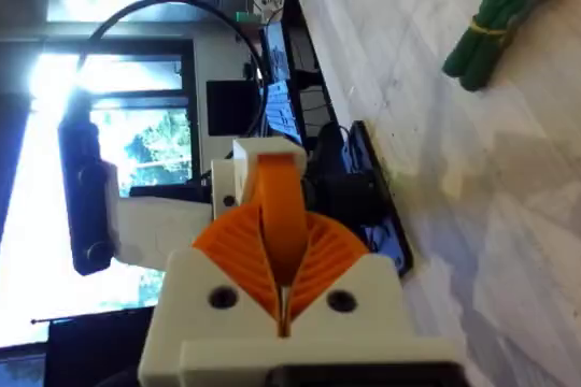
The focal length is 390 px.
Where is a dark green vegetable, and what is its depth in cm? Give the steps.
Position in the image: (481, 48)
Edges: (469, 26), (505, 47)
Size in the image = sqrt((505 - 469)**2 + (47 - 26)**2) = 42 px
Actual size ~ 2.9 cm
Depth = focal length * actual size / size in the image = 390 * 2.9 / 42 = 26.9 cm
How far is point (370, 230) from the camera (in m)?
0.50
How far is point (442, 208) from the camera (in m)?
0.35
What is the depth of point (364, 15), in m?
0.51
